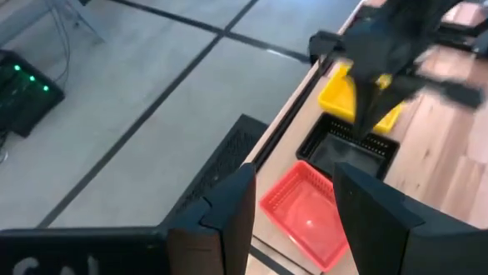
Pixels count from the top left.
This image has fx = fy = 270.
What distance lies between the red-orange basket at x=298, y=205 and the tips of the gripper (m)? 0.423 m
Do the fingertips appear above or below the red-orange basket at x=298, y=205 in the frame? above
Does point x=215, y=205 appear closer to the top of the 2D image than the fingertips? no
